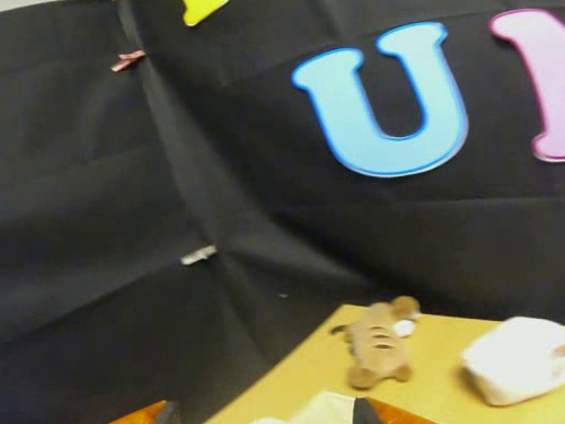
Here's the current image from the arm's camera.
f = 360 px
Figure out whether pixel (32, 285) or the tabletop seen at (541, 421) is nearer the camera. The tabletop seen at (541, 421) sits closer.
